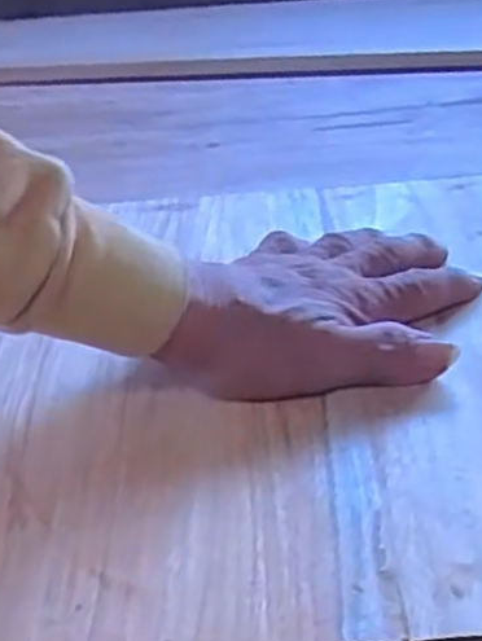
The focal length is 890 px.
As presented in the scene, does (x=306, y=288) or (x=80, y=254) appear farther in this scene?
(x=306, y=288)

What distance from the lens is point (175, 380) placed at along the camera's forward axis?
16.91 inches

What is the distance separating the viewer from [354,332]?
16.10 inches

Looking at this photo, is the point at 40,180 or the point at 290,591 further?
the point at 40,180

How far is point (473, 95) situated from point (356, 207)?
0.844 ft

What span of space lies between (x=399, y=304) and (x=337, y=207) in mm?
172

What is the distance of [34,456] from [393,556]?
167 millimetres

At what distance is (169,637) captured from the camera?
0.963 feet

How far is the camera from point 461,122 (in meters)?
0.737

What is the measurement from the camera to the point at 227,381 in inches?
16.19

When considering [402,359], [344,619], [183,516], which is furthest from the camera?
[402,359]

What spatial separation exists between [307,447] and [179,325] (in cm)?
7.7

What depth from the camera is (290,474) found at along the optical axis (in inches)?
14.41

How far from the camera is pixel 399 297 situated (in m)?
0.447

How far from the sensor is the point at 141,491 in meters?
0.366

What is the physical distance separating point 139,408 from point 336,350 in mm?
95

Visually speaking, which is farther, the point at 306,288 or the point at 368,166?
the point at 368,166

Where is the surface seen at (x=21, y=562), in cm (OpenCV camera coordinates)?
(-8.1, 9.0, 33.3)

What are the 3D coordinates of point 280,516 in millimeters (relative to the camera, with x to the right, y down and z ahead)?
(15, 76, 342)

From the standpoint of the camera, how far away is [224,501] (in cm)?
35.3

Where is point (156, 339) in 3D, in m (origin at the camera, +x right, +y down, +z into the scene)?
(-0.036, 0.009, 0.397)

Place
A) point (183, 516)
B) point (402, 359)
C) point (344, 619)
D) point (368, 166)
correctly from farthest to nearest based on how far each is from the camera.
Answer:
point (368, 166) > point (402, 359) > point (183, 516) > point (344, 619)

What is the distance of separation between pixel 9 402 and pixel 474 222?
0.987ft
